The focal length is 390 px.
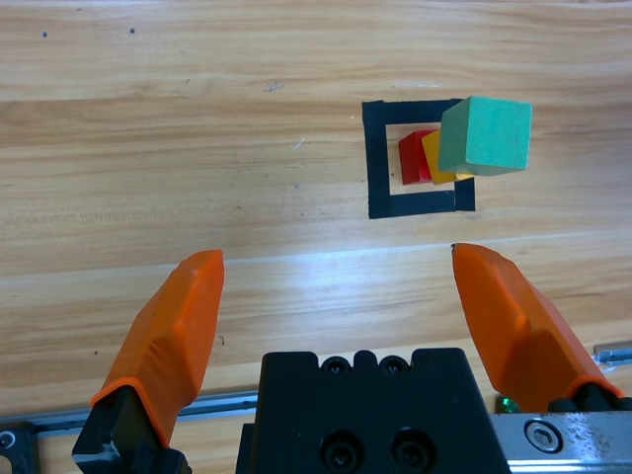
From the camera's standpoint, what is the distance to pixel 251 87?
0.33m

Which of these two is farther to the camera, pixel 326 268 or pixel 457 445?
pixel 326 268

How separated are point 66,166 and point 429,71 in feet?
1.05

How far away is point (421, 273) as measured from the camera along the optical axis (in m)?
0.36

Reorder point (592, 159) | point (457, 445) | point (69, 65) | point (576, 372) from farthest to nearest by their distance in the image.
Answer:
point (592, 159) → point (69, 65) → point (576, 372) → point (457, 445)

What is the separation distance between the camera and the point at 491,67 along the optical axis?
0.35m

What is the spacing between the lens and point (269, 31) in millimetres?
329

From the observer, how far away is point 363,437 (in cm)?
6.3

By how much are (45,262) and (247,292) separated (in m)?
0.17

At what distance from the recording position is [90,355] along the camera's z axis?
1.055ft

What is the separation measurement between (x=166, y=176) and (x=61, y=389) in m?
0.20

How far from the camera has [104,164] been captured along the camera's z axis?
12.46 inches

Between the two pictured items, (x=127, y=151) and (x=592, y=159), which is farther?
(x=592, y=159)

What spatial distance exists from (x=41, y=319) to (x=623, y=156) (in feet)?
1.81

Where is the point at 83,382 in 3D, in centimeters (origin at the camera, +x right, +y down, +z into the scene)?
(-19.4, 12.0, 32.2)

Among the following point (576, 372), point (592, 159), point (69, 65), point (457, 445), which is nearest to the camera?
point (457, 445)

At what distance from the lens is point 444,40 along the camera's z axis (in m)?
0.35

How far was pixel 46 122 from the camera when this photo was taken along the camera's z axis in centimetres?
30.9

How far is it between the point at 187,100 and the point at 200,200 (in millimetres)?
85

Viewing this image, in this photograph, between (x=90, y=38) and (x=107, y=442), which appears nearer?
(x=107, y=442)

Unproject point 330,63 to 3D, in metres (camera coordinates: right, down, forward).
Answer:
(0.013, -0.153, 0.336)

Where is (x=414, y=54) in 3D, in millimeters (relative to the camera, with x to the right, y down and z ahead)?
(89, -166, 345)

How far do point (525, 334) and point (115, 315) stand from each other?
1.043 feet
